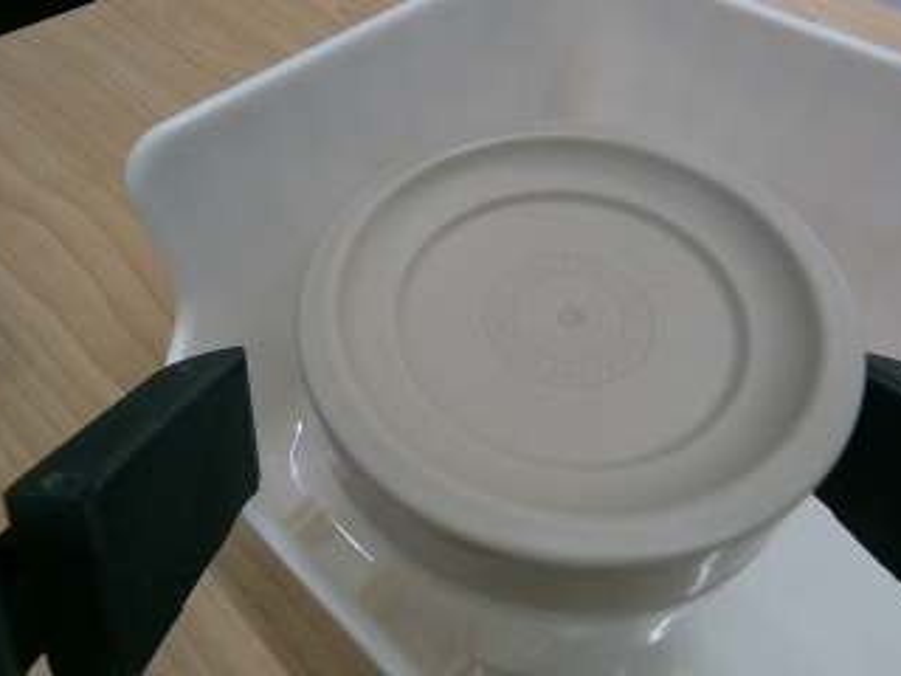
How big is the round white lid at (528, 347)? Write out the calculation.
Actual span: about 7.5 cm
Endpoints: (302, 347), (860, 347)
Apparent span = 860 - 302 = 558 px
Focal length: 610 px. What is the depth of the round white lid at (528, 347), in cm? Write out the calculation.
Distance from the camera = focal length * actual span / apparent span = 610 * 7.5 / 558 = 8.2 cm
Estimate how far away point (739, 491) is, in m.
0.070
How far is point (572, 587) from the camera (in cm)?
7.0
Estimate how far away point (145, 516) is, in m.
0.064
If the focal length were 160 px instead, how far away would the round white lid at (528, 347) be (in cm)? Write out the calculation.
Distance from the camera = focal length * actual span / apparent span = 160 * 7.5 / 558 = 2.2 cm
